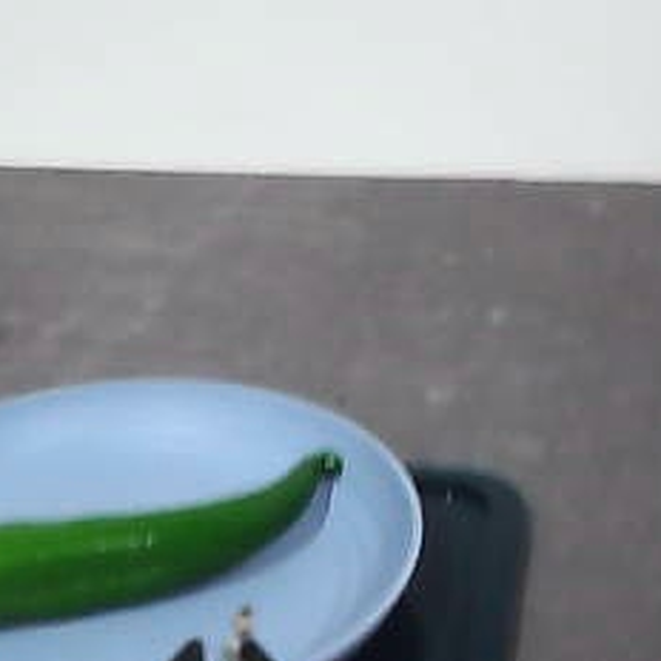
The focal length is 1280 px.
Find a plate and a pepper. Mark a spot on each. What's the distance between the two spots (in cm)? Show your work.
Plate: pixel (135, 443), depth ≈ 47.9 cm
Pepper: pixel (21, 571), depth ≈ 38.4 cm
Gap across the image ≈ 4.6 cm
Depth gap = 47.9 − 38.4 = 9.5 cm
Straight-line distance = √(gap across the image² + depth gap²) = √(4.6² + 9.5²) = 10.6 cm
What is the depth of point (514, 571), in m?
0.412
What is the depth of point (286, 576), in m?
0.412
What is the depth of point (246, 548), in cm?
41.0
